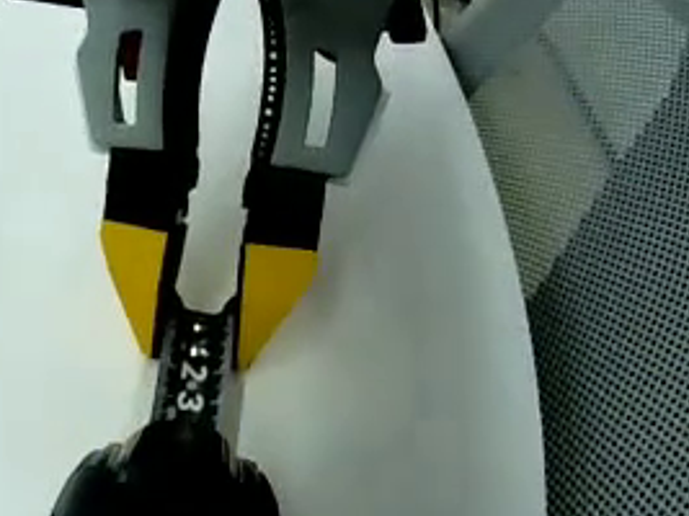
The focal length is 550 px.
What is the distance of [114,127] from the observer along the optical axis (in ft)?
0.48

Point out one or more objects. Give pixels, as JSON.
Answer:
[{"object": "mesh chair", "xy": [685, 365]}]

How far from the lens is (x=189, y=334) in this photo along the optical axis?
17.7cm

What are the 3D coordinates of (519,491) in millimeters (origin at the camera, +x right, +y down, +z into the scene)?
(75, 85, 195)

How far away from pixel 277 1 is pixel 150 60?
0.04 meters

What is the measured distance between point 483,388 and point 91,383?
153 mm

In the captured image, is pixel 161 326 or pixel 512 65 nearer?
pixel 161 326

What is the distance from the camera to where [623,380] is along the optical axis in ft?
0.71

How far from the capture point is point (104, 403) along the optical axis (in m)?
0.17

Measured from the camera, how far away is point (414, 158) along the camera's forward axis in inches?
11.17

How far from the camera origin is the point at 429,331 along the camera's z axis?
0.730 ft

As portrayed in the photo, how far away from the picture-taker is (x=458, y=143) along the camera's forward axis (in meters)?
0.30

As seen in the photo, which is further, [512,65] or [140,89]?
[512,65]

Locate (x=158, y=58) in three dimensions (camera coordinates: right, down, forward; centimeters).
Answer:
(-4.8, -5.8, 14.1)

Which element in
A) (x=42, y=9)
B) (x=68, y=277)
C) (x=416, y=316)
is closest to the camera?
(x=68, y=277)

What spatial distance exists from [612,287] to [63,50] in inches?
12.66

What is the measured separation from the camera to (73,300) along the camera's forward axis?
186 millimetres
